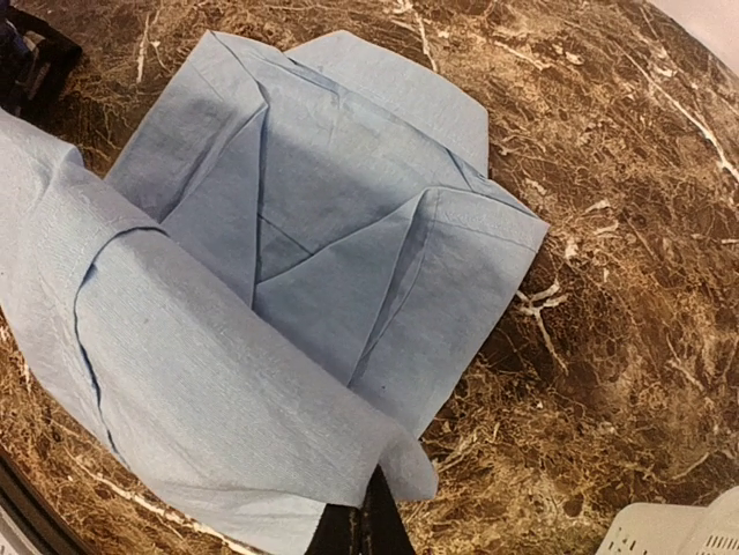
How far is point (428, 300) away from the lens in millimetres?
223

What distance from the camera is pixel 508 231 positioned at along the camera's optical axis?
0.230 metres

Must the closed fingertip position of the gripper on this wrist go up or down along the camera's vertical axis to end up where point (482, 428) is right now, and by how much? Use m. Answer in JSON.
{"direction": "down", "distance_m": 0.037}

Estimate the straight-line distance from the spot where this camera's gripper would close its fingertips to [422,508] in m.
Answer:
0.148

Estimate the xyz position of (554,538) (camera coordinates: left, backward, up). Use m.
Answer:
(-0.129, -0.200, -0.171)

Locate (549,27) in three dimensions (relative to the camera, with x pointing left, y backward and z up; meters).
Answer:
(-0.159, -0.259, 0.210)

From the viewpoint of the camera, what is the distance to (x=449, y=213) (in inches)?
9.01

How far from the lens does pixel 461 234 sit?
0.228 m

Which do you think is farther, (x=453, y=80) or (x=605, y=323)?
(x=453, y=80)

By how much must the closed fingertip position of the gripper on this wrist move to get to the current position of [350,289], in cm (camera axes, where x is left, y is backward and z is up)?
(0.5, -12.7, 4.6)

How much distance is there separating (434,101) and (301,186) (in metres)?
0.107

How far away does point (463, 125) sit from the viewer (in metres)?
0.242

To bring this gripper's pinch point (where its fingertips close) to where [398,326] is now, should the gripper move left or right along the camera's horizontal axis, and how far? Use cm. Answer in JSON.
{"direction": "right", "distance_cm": 2.2}

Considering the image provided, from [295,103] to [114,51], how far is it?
0.200 meters

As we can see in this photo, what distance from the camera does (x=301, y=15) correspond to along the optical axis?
0.265 metres

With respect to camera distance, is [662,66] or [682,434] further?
[662,66]

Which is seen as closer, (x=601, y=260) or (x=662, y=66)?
(x=601, y=260)

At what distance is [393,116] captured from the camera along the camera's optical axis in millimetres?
240

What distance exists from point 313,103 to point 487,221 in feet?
0.444

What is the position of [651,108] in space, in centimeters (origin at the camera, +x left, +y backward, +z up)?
(-24.4, -24.6, 14.2)

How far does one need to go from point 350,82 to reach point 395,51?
47 millimetres

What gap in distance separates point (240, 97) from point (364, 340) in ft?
0.594

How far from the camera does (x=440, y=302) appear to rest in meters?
0.224

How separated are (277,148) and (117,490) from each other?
258 mm

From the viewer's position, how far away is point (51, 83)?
25.8cm
